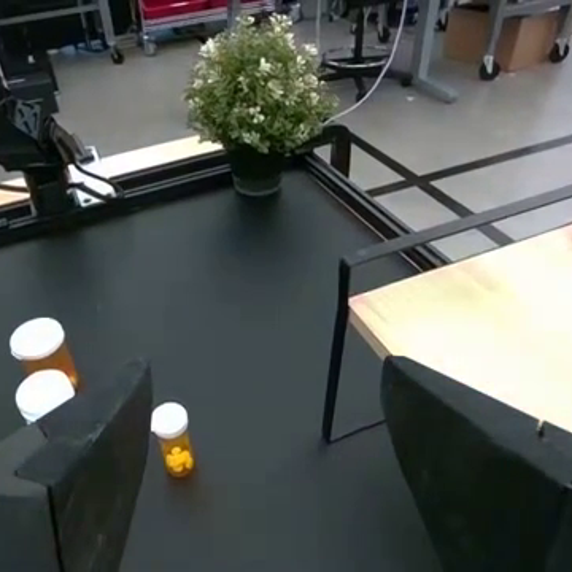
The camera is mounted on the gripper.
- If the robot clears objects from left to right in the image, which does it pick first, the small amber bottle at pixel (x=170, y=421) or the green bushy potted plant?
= the small amber bottle
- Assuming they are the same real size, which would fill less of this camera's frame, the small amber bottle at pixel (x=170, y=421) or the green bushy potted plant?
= the green bushy potted plant
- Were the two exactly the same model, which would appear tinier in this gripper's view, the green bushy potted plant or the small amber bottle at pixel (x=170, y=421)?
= the green bushy potted plant
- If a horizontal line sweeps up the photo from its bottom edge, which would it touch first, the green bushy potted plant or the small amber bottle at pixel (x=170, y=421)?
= the small amber bottle
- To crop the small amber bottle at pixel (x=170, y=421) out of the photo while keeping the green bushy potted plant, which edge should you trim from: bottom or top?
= bottom
